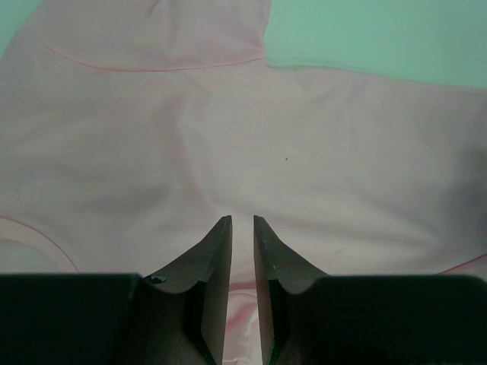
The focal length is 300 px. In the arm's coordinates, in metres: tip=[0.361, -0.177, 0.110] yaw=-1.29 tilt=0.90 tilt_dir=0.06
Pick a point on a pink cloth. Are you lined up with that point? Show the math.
Pink cloth: pixel (149, 125)
Spot straight below the gripper: (209, 206)
Gap right in the image ≈ -0.047 m
Gap up in the image ≈ 0.065 m
Image right, in the arm's axes = (cos(yaw), sin(yaw)) = (cos(-1.29), sin(-1.29)) = (0.277, -0.961)
Image up, in the arm's axes = (-sin(yaw), cos(yaw)) = (0.961, 0.277)
Move = gap right × image right + gap up × image up = -0.047 × (0.277, -0.961) + 0.065 × (0.961, 0.277) = (0.049, 0.063) m
Target = tip + move = (0.361, -0.177) + (0.049, 0.063) = (0.410, -0.114) m
Distance to move = √(0.049² + 0.063²) = 0.080 m
Lined up (within 0.02 m)? 0.080 ≥ 0.02, so no
